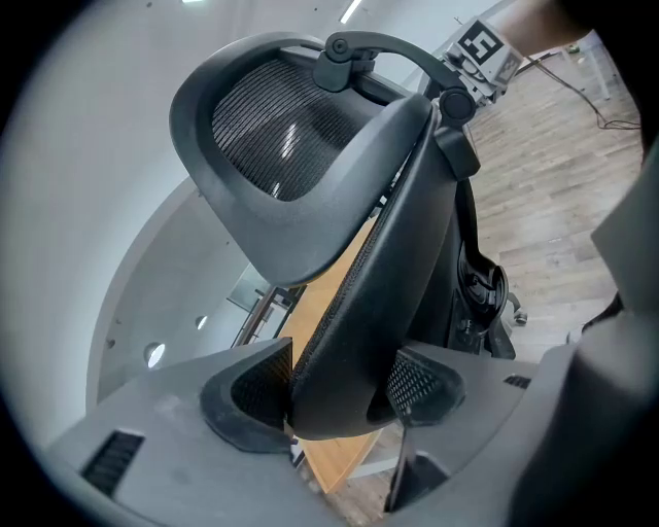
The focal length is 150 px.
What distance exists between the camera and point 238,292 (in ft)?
22.884
